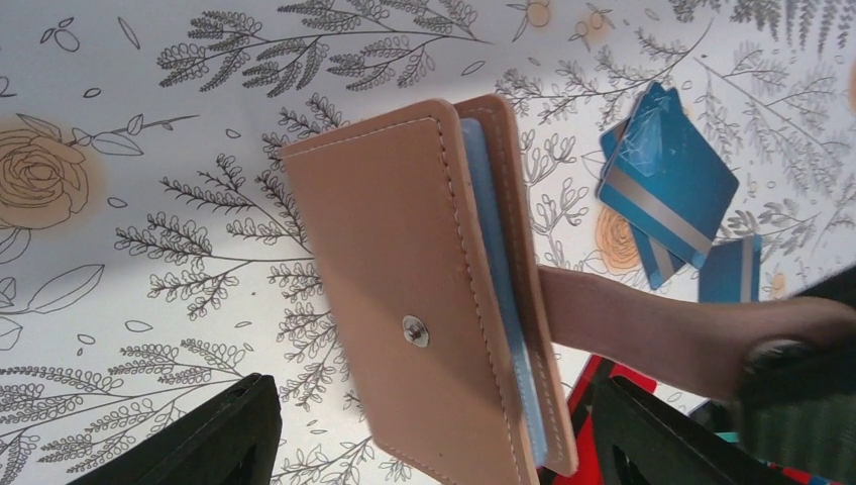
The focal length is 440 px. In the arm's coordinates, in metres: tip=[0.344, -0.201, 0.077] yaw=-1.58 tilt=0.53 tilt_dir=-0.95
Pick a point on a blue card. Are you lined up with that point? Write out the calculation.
Blue card: pixel (473, 135)
Spot straight below the gripper: (398, 359)
Offset right in the picture ~ 0.007 m
Offset up in the picture ~ 0.056 m
Picture right, in the arm's axes = (cos(yaw), sin(yaw)) = (cos(-1.58), sin(-1.58)) = (-0.009, -1.000)
Picture up, in the arm's axes = (-sin(yaw), cos(yaw)) = (1.000, -0.009)
Move = offset right * picture right + offset up * picture up = 0.007 * (-0.009, -1.000) + 0.056 * (1.000, -0.009) = (0.056, -0.008) m
Goal = tip + move = (0.344, -0.201) + (0.056, -0.008) = (0.400, -0.209) m
Distance to move = sqrt(0.056**2 + (-0.008)**2) = 0.057 m
Lined up (within 0.02 m)? 0.057 >= 0.02, so no
